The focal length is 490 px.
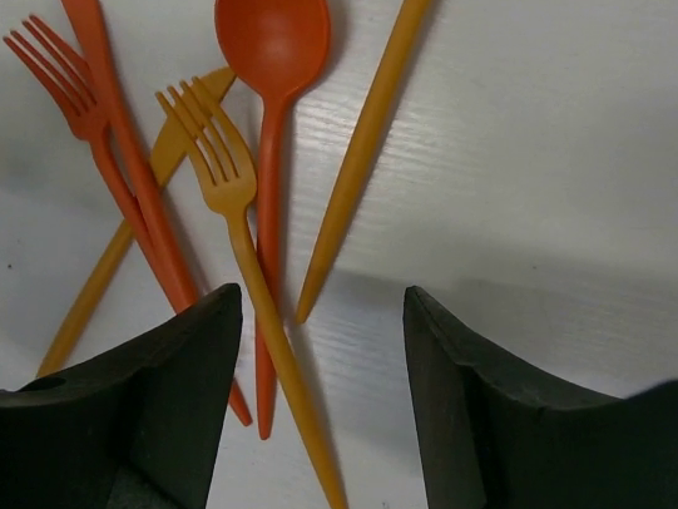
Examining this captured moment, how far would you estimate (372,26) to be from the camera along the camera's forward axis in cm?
15.7

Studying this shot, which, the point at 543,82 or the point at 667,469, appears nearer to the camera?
the point at 667,469

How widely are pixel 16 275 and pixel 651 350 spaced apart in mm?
258

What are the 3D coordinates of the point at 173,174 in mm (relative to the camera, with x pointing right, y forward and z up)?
(-65, 191, 31)

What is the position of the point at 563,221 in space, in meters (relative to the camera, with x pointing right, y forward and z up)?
(0.069, 0.151, 0.010)

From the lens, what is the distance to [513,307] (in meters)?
0.161

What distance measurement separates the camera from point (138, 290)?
20.7 centimetres

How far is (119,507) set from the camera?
7.3 cm

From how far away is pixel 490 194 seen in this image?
0.156 meters

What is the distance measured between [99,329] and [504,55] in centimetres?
19.5

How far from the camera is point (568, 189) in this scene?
149 mm

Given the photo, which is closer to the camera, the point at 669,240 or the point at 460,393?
the point at 460,393

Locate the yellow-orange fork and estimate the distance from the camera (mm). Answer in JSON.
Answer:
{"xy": [229, 225], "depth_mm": 177}

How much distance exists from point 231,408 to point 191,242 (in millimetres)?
70

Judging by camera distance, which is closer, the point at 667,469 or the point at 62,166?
the point at 667,469

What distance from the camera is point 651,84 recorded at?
137 millimetres

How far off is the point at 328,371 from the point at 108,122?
130 millimetres

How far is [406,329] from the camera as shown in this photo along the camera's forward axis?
0.139 meters
